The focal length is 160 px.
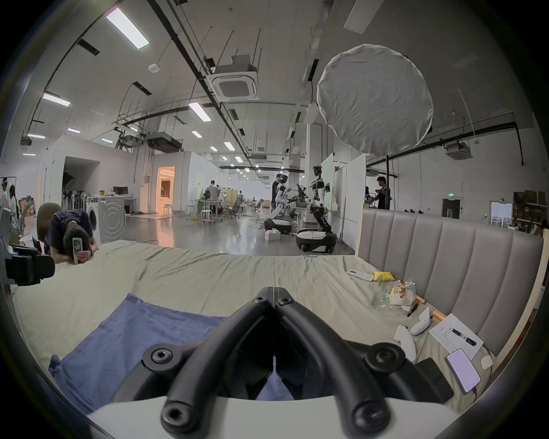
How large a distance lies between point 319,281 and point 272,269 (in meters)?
0.26

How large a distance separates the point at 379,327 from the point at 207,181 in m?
7.98

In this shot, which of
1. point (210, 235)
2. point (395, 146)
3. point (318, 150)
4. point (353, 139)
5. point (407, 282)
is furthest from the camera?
point (318, 150)

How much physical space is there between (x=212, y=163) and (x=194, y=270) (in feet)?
24.94

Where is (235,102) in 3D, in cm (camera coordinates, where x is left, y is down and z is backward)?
(160.8, -485.2, -547.6)

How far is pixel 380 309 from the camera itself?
44.7 cm

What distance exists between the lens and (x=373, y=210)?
3.002ft

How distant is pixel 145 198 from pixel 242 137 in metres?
5.57

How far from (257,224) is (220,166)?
12.172ft

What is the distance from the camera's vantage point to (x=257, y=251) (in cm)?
282.4

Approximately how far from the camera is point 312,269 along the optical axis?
2.815 feet

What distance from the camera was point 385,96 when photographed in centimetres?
67.8

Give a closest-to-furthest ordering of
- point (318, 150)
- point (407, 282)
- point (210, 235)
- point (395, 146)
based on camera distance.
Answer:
point (407, 282), point (395, 146), point (210, 235), point (318, 150)

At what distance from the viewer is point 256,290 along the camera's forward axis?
61.0 centimetres

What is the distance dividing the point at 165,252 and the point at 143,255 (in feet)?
0.49

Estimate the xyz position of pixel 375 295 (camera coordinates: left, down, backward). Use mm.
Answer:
(-417, 311, -541)

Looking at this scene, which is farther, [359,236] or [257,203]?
[257,203]

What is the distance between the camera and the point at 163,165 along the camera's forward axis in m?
6.22

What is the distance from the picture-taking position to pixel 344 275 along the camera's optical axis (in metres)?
0.75

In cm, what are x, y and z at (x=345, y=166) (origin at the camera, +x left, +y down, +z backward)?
(-162.4, -122.4, -335.1)

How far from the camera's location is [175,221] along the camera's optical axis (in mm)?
5045

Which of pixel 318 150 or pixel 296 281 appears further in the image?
pixel 318 150

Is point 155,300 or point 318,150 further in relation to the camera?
point 318,150
